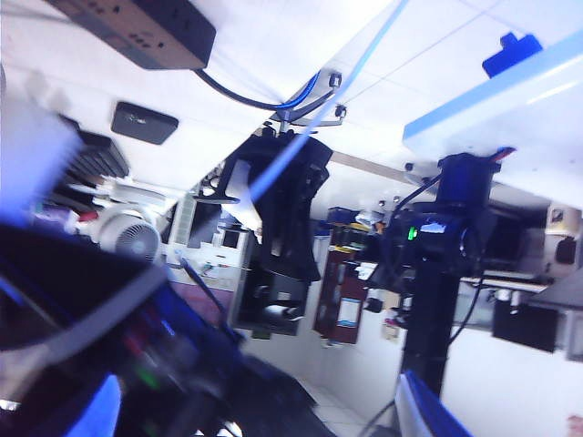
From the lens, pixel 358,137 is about 10 feet away.
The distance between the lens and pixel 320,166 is 7 feet.
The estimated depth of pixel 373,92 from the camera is 7 feet.
